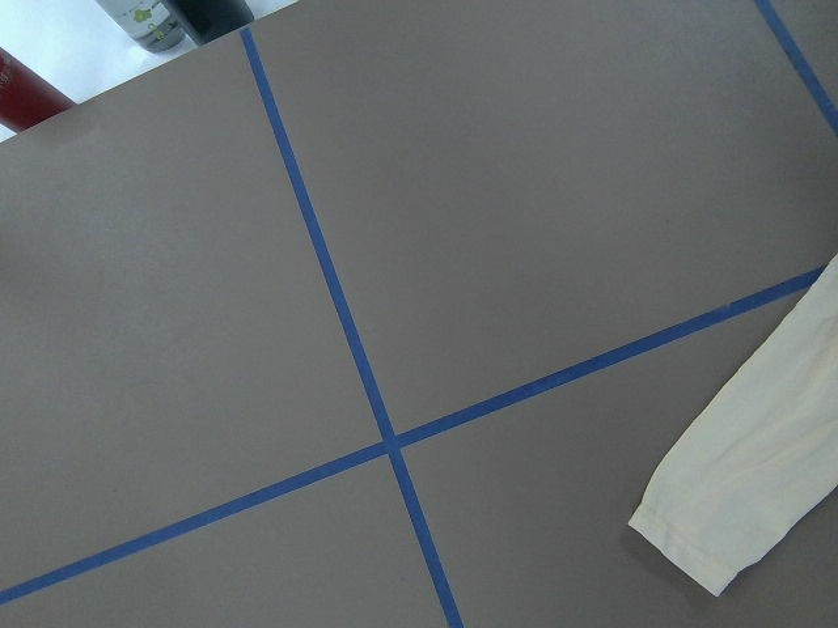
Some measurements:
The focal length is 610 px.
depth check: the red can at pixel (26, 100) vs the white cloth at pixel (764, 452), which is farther The red can
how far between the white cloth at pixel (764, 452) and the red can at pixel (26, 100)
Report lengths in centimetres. Approx. 72 cm
